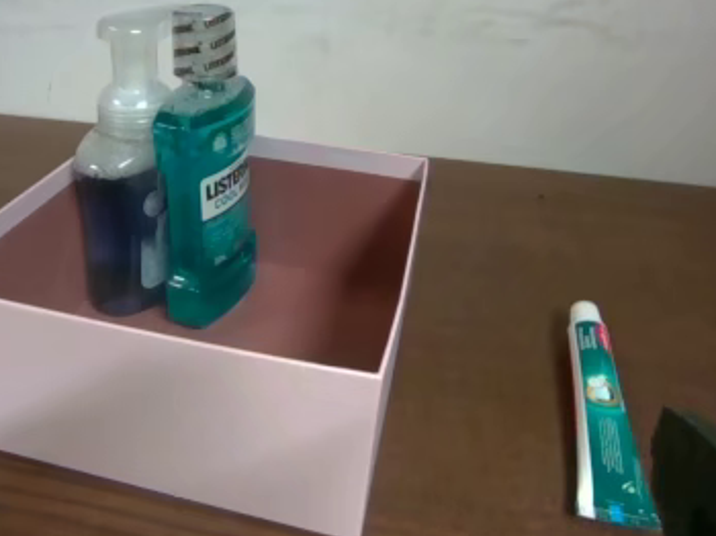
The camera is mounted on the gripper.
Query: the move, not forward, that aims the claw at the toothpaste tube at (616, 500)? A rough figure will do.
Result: Move 136 mm right and 161 mm down to align with the toothpaste tube at (616, 500).
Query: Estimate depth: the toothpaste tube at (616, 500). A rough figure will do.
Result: Maybe 284 mm.
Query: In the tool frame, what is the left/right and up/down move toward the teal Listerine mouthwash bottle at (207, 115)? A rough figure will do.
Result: The in-plane displacement from the gripper axis to the teal Listerine mouthwash bottle at (207, 115) amounts to 47 mm left and 24 mm down.
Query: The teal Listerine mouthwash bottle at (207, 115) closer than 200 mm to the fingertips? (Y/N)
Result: N.
